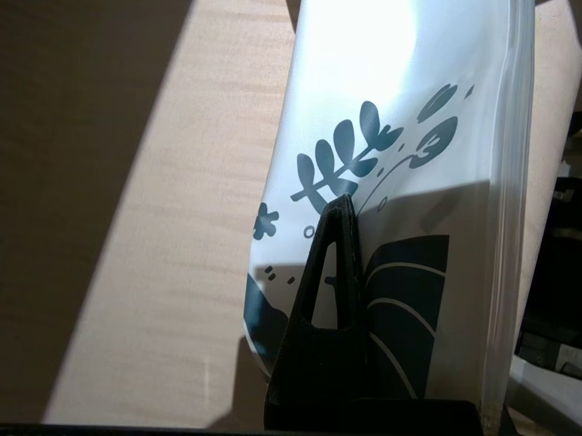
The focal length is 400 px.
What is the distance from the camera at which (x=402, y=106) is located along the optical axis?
5.71 inches

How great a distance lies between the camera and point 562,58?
0.182m

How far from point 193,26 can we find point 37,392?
0.655ft

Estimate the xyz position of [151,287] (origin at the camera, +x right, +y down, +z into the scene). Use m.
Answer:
(-0.067, 0.034, 0.196)

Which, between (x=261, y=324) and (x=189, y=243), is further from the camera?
(x=189, y=243)

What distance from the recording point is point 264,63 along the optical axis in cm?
20.3

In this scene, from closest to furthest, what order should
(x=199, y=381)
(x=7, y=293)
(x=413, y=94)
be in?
(x=413, y=94)
(x=199, y=381)
(x=7, y=293)

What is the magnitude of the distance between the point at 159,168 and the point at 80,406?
0.395 feet

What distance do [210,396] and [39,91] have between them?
18.5 cm

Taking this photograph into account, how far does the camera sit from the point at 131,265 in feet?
0.654

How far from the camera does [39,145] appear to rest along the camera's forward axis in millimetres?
218

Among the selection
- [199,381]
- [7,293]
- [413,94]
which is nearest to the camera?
[413,94]

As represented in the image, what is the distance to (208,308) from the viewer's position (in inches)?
7.44

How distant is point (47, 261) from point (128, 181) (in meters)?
0.058

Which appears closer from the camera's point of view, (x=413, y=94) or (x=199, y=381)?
(x=413, y=94)

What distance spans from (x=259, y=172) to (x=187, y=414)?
0.386 ft

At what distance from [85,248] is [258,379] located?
10.8 centimetres

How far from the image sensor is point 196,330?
18.8cm

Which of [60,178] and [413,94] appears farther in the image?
[60,178]

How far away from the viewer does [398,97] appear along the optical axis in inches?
5.87

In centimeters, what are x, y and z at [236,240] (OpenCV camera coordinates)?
(-2.6, 1.1, 19.2)

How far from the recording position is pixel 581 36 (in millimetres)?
184

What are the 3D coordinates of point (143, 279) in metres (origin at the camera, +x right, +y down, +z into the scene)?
(-0.071, 0.030, 0.197)
